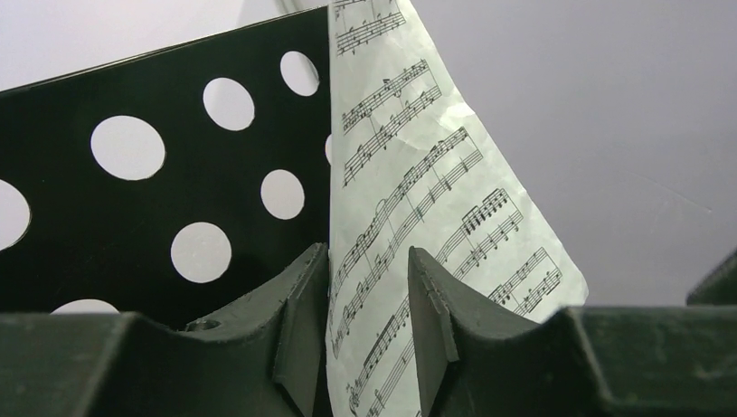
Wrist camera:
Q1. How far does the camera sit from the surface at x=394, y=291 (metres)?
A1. 0.207

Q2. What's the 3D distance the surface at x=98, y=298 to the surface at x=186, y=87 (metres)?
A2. 0.079

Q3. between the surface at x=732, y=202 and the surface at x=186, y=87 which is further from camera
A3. surface at x=732, y=202

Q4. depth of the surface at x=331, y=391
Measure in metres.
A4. 0.161

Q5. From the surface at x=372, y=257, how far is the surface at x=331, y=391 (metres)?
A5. 0.063

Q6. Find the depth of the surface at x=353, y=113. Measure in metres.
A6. 0.190

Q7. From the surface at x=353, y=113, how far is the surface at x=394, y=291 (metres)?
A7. 0.094

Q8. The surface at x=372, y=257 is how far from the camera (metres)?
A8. 0.193

